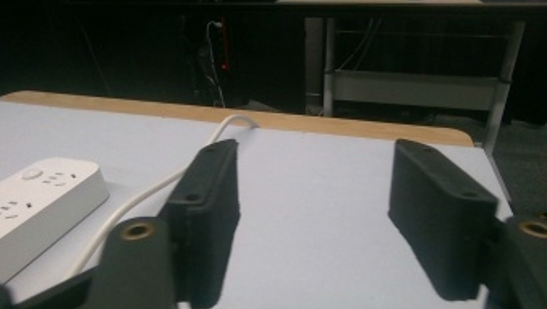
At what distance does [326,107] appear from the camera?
6.167ft

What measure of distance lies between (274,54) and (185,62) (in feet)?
2.061

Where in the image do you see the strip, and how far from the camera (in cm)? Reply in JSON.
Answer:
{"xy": [12, 209], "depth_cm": 26.0}

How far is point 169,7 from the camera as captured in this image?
1.161 m

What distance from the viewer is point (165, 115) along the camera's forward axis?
55.4 cm

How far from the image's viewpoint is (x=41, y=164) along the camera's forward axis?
12.70 inches

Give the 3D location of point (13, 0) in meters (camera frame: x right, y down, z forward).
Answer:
(-0.833, -0.494, 1.116)

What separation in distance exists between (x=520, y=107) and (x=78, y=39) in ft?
7.875

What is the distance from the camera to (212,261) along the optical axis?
7.3cm

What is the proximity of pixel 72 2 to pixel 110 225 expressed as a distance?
1.382 meters

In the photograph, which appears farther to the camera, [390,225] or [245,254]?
[390,225]

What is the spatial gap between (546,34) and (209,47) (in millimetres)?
1917

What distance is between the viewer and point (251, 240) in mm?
271

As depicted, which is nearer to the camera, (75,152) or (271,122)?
(75,152)

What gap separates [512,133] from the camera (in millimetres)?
2142

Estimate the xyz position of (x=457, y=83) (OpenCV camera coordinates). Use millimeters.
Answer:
(887, -344, 1670)

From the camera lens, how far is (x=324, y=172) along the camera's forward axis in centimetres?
35.5

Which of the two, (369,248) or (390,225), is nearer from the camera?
(369,248)
